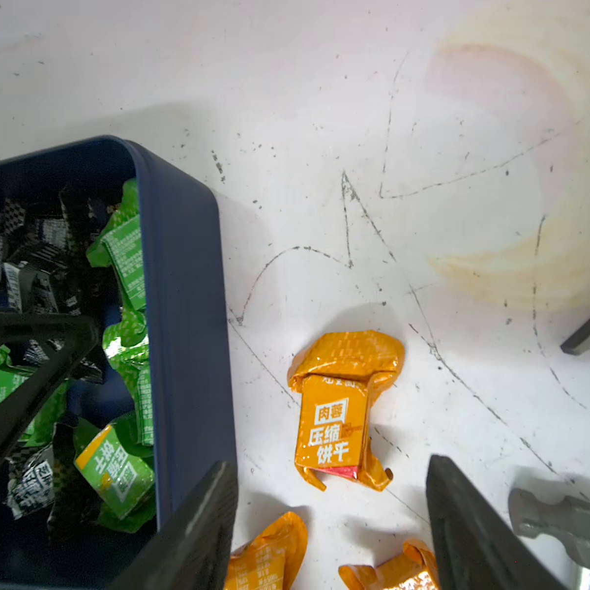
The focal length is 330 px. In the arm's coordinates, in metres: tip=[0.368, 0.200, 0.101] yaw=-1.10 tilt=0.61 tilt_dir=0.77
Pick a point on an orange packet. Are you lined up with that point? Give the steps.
Orange packet: pixel (348, 367)
Going straight down, the gripper lands at: (357, 420)
Gap right in the picture ≈ -0.005 m
Gap up in the picture ≈ 0.023 m
Picture right, in the arm's axes = (cos(yaw), sin(yaw)) = (cos(-1.10), sin(-1.10)) = (0.454, -0.891)
Picture up, in the arm's axes = (-sin(yaw), cos(yaw)) = (0.891, 0.454)
Move = gap right × picture right + gap up × picture up = -0.005 × (0.454, -0.891) + 0.023 × (0.891, 0.454) = (0.018, 0.015) m
Target = tip + move = (0.368, 0.200) + (0.018, 0.015) = (0.386, 0.215) m
Distance to move = √(0.018² + 0.015²) = 0.023 m
Lined up (within 0.02 m)? 0.023 ≥ 0.02, so no
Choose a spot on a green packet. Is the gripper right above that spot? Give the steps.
Green packet: pixel (118, 474)
Going straight down, the gripper lands at: (357, 420)
Gap right in the picture ≈ -0.133 m
Gap up in the picture ≈ -0.036 m
Picture right, in the arm's axes = (cos(yaw), sin(yaw)) = (cos(-1.10), sin(-1.10)) = (0.454, -0.891)
Picture up, in the arm's axes = (-sin(yaw), cos(yaw)) = (0.891, 0.454)
Move = gap right × picture right + gap up × picture up = -0.133 × (0.454, -0.891) + (-0.036) × (0.891, 0.454) = (-0.092, 0.102) m
Target = tip + move = (0.368, 0.200) + (-0.092, 0.102) = (0.276, 0.302) m
Distance to move = √((-0.092)² + 0.102²) = 0.137 m
Lined up (within 0.02 m)? 0.137 ≥ 0.02, so no
